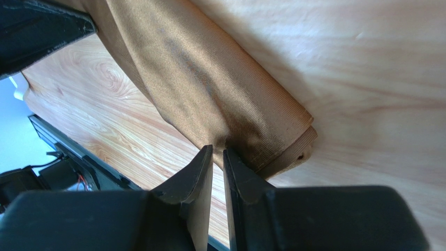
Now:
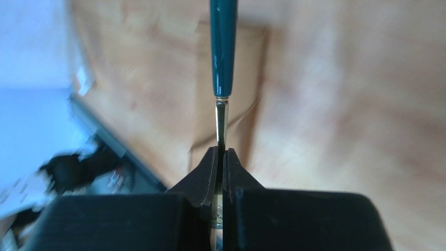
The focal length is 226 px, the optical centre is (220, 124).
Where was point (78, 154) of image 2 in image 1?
[33, 166]
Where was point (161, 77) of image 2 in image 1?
hidden
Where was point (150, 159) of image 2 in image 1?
[99, 150]
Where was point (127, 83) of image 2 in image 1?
[44, 64]
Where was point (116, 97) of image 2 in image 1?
[49, 88]
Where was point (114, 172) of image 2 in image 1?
[83, 180]
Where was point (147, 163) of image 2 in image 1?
[99, 156]
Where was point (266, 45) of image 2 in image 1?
out of view
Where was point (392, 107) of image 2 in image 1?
out of view
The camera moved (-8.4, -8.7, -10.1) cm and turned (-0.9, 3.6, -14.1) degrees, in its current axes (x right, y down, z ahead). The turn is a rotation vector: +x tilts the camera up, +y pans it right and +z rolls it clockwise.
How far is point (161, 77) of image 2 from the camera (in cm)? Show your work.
In image 1: hidden, so can't triangulate
Estimated depth ≈ 34.8 cm
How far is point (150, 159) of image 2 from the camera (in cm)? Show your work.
In image 1: (99, 150)
Lens distortion: small
With the camera's turn undone = (99, 150) rotated by (0.9, -3.6, 14.1) degrees = (78, 114)
Parallax in x = 78 − 150 = -72 px
Pixels from centre = 78 − 220 = -142 px
Depth = (focal length × move right − pixels from centre × move ahead) / parallax = (226 × (-8.4) − (-142) × (-10.1)) / (-72) = (-1898.4 − 1434.2) / (-72) = -3332.6 / (-72) = 46.3 cm
